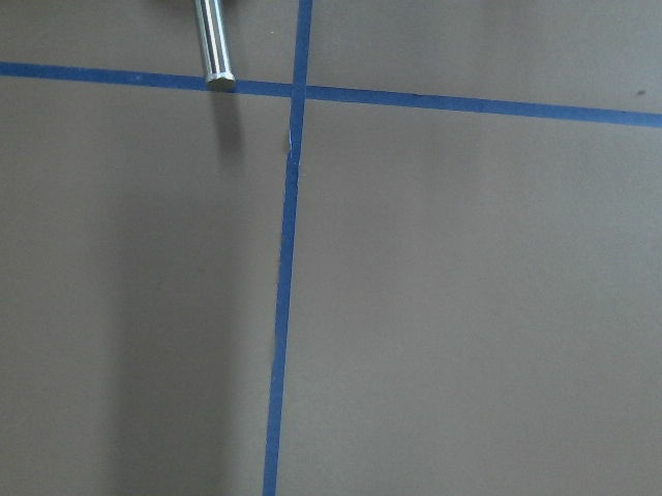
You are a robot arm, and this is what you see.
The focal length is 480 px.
### So how far away from us is the spot at pixel [286, 153] in this picture?
A: 55.3 cm
B: 35.6 cm
B

### Camera-to-spot at pixel [352, 157] range?
A: 20.6 cm
B: 61.9 cm
C: 35.7 cm
D: 11.9 cm
C

### Estimate the true distance between the spot at pixel [599, 28] and the spot at pixel [352, 252].
A: 25.3 cm
B: 14.2 cm
A

### Tell me the distance from the viewpoint to the spot at pixel [193, 239].
A: 17.7 cm
B: 143.1 cm
C: 35.5 cm
D: 71.2 cm
C

### What's the range from the camera to the spot at pixel [476, 471]?
A: 80.1 cm
B: 36.4 cm
B

### What's the distance from my viewpoint to the spot at pixel [352, 252]?
A: 69.0 cm
B: 35.8 cm
C: 255.8 cm
D: 132.9 cm
B

### Where along the depth axis is the spot at pixel [166, 83], counting from the camera?
A: 35.2 cm
B: 23.2 cm
C: 53.3 cm
D: 15.3 cm
A

### What's the spatial distance between the spot at pixel [476, 471] and the spot at pixel [166, 83]?
A: 78.5 cm
B: 113.8 cm
C: 37.3 cm
D: 54.1 cm
C

